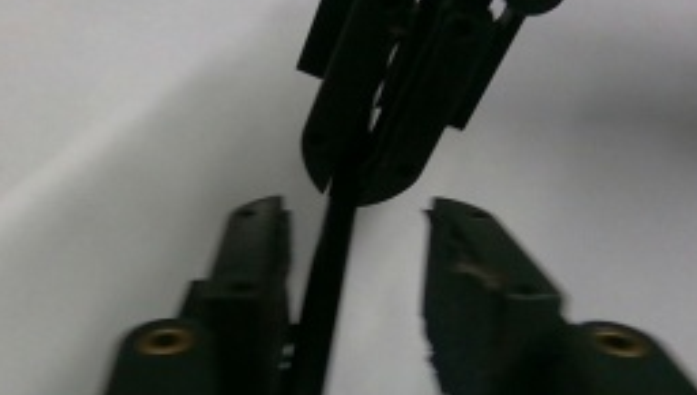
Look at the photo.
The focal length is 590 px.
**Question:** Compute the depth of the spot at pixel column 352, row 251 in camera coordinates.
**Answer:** 202 millimeters.

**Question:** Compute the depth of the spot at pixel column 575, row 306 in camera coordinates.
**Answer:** 199 millimeters.

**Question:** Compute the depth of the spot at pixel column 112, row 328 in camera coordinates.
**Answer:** 169 millimeters.

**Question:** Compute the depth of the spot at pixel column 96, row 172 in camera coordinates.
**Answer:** 211 millimeters.

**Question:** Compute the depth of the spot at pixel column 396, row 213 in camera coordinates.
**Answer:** 217 millimeters.

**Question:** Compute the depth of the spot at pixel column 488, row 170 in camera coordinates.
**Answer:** 241 millimeters.

